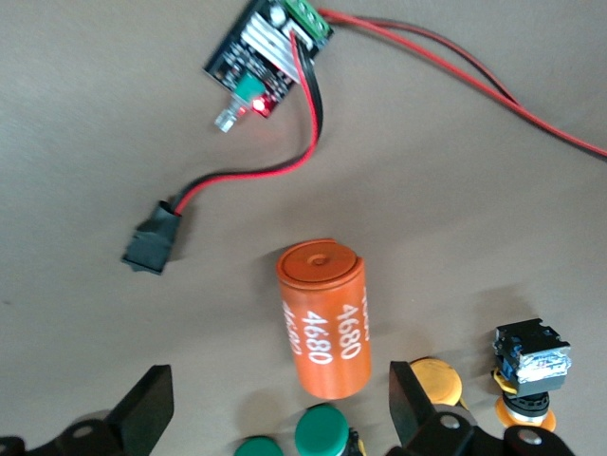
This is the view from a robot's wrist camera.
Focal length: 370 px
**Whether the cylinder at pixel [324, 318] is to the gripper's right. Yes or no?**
yes

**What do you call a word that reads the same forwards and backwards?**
A word like that is called a palindrome.

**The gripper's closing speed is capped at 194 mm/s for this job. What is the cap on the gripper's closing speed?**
194 mm/s

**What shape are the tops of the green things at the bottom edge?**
They are round, like smooth button caps.

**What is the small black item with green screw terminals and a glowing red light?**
It looks like a small electronic circuit board with wires attached.

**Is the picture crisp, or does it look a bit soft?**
It looks a bit soft and slightly grainy, though the main objects are still clear.

